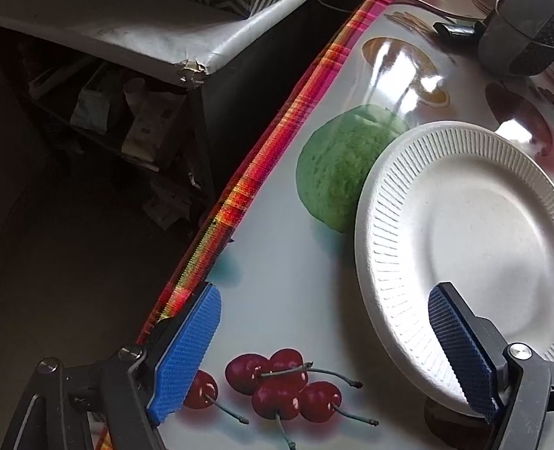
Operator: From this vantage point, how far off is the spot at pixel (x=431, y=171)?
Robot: 0.164m
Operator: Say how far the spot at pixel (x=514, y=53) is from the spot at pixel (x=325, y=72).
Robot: 0.175m
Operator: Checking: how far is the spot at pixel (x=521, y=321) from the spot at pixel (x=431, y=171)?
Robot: 0.105m
